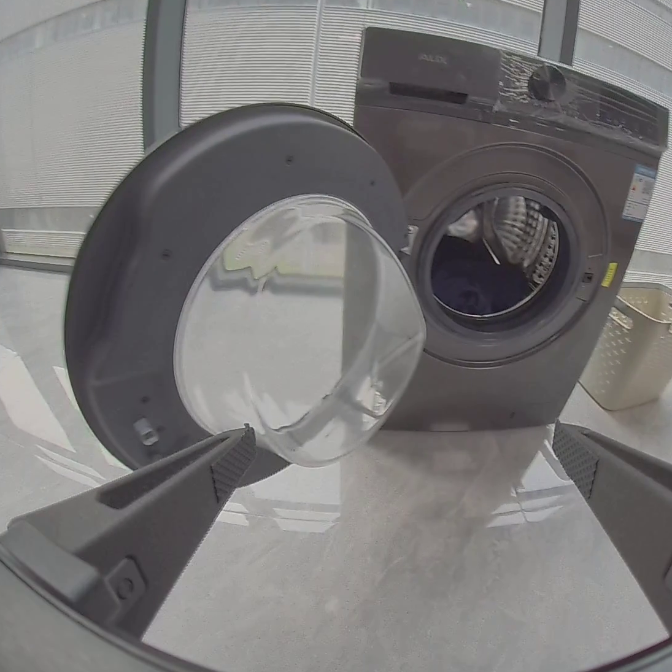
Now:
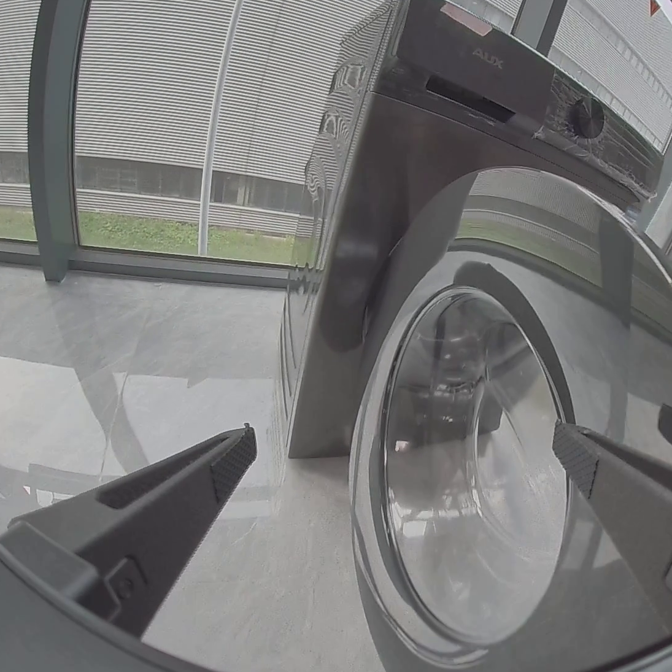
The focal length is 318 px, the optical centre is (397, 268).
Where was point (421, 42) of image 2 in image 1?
[378, 64]
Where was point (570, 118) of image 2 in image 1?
[529, 87]
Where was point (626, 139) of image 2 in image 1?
[608, 96]
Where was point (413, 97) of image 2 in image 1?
[383, 102]
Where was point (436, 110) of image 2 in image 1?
[402, 108]
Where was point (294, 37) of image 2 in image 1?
[348, 83]
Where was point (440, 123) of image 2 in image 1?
[408, 117]
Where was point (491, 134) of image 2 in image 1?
[456, 116]
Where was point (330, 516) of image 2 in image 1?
[370, 478]
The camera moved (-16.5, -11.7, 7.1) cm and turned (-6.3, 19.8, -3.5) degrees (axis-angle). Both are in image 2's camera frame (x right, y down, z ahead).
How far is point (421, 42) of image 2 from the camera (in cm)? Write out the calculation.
Match in image 1: (378, 64)
Lens distortion: too large to triangulate
Depth by eye ≈ 27.8 cm
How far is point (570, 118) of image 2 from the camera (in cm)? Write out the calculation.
Match in image 1: (529, 87)
Lens distortion: too large to triangulate
Depth by eye ≈ 37.5 cm
